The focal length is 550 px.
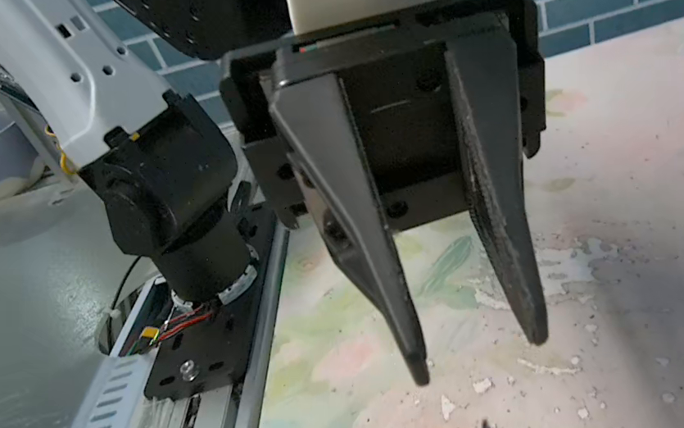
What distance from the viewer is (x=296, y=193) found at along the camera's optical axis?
7.13 inches

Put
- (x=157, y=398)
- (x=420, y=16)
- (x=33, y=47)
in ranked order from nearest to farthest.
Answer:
(x=420, y=16)
(x=33, y=47)
(x=157, y=398)

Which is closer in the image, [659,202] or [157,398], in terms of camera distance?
[659,202]

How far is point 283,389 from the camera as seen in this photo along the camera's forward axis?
0.405m

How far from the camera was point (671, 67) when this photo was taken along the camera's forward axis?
20.42 inches

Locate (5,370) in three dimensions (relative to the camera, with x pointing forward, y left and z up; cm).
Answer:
(53.8, 25.8, -11.5)

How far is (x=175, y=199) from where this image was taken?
0.407 m

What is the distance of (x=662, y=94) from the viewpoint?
1.605 feet

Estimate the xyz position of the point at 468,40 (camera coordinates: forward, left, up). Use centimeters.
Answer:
(14.5, -3.5, 4.4)

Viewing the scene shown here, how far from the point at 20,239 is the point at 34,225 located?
2.4 cm

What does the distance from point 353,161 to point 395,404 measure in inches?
10.05

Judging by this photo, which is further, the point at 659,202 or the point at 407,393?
the point at 659,202

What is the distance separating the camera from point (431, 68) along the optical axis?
148 millimetres

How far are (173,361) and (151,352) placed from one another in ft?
0.117

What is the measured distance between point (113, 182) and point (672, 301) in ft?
1.237

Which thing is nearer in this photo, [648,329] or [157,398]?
[648,329]

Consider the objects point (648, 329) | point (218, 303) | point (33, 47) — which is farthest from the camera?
point (218, 303)

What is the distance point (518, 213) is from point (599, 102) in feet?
1.495

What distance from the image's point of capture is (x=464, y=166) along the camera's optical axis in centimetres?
16.3

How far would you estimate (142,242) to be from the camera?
43.1 centimetres

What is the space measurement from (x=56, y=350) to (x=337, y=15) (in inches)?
18.14

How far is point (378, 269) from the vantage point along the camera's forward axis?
124 mm

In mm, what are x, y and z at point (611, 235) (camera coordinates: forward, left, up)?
(385, -204, -16)
